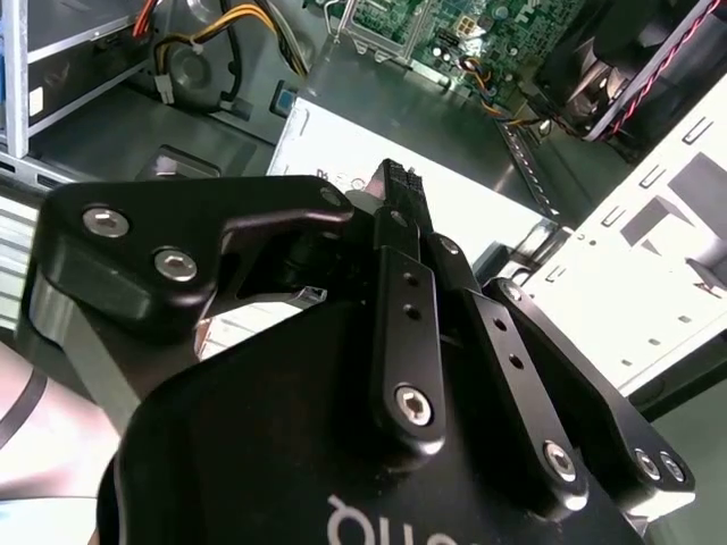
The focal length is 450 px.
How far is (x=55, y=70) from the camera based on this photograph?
0.21m

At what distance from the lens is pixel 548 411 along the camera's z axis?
83mm

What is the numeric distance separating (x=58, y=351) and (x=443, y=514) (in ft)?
0.24

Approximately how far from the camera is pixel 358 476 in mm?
64

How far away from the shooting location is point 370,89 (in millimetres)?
243

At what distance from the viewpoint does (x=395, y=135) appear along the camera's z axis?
209 mm

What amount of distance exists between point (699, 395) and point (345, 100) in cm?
209.9

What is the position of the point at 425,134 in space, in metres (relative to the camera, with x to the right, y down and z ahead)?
(0.033, -0.069, 0.229)

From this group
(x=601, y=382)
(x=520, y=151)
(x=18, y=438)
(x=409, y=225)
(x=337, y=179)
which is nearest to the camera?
(x=601, y=382)

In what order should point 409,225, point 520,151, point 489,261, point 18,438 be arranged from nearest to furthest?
point 409,225 → point 489,261 → point 520,151 → point 18,438

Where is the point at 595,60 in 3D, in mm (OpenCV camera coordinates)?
(120, -107, 227)

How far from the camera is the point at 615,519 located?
80 mm

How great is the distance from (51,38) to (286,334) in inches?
8.72

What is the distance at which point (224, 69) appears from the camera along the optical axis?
0.33 meters

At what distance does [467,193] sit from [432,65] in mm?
145

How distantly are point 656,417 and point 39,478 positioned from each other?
217.2 cm

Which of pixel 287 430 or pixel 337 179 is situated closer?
pixel 287 430

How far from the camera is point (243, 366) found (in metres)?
0.07

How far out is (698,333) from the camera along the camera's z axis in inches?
18.90

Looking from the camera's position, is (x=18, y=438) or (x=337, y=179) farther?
(x=18, y=438)

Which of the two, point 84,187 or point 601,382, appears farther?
point 601,382

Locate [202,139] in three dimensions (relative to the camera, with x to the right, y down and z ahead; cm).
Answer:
(-11.5, -9.6, 32.5)

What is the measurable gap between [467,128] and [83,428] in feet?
1.35
